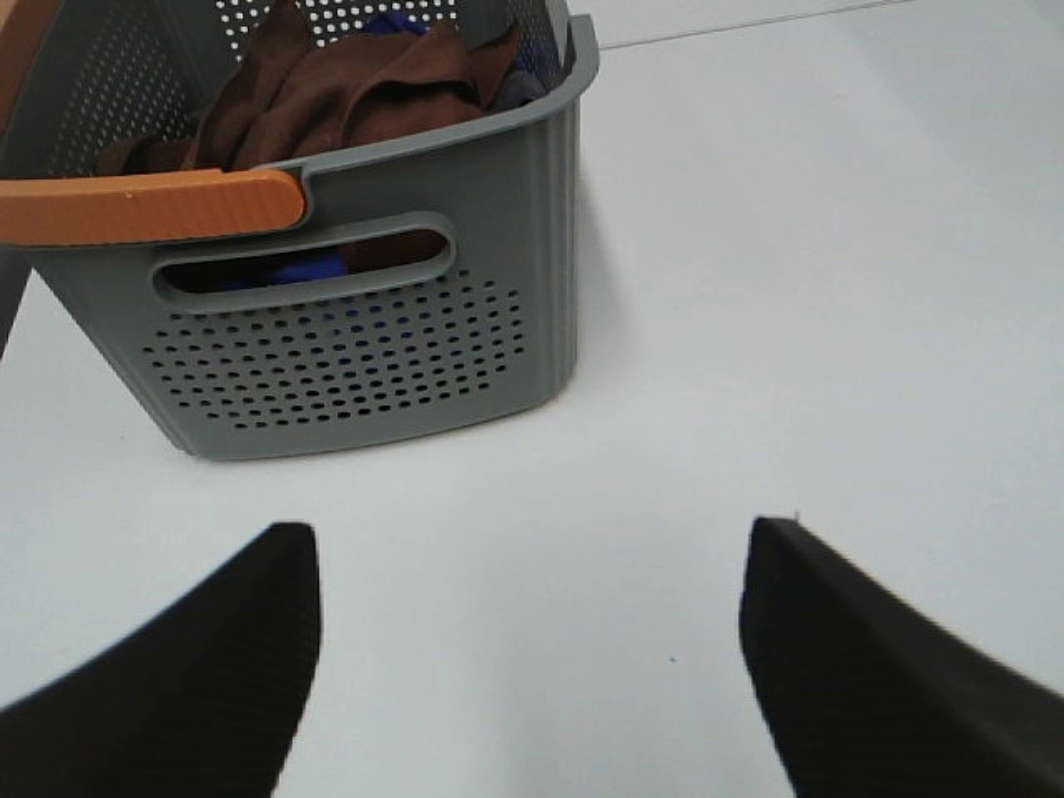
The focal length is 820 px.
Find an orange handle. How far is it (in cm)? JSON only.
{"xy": [150, 203], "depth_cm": 29.0}
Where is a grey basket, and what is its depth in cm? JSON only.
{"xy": [366, 348], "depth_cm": 37.9}
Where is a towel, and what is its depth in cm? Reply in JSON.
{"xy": [323, 92], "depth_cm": 41.1}
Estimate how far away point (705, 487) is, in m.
0.416
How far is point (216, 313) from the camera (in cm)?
35.0
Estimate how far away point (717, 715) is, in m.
0.346
